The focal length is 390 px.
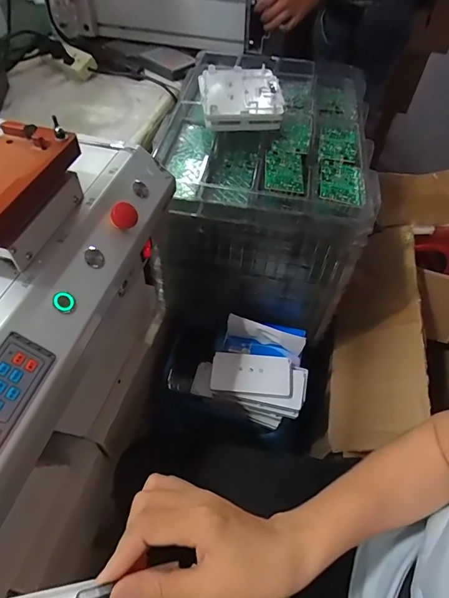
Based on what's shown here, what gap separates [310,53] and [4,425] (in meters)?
1.219

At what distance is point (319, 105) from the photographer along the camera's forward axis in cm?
76.9

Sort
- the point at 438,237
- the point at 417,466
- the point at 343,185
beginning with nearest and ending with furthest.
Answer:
the point at 417,466
the point at 343,185
the point at 438,237

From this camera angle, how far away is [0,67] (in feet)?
2.577

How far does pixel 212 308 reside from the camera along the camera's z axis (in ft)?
2.537

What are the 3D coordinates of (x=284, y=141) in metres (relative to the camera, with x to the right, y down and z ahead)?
(0.103, -0.270, 0.657)

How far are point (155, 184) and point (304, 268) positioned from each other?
0.307 metres

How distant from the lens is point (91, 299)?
38.2 cm

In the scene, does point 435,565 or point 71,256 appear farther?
point 71,256

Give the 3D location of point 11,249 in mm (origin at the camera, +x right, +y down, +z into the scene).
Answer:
(-186, -43, 337)

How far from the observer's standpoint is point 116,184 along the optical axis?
1.462 ft

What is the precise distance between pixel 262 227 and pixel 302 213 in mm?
63

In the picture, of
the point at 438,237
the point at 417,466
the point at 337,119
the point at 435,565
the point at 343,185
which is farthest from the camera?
the point at 438,237

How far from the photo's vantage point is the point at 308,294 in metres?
0.720

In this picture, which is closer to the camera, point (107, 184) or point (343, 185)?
point (107, 184)

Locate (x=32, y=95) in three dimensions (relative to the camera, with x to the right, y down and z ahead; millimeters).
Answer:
(-429, -455, 862)

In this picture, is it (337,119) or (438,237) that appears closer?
(337,119)

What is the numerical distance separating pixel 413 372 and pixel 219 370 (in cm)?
38.8

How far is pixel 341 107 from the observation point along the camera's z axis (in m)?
0.765

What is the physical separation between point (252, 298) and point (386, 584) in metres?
0.470

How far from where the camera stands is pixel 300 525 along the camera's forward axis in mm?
301

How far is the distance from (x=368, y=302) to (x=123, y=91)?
72.4 centimetres

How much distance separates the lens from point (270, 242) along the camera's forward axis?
2.061ft
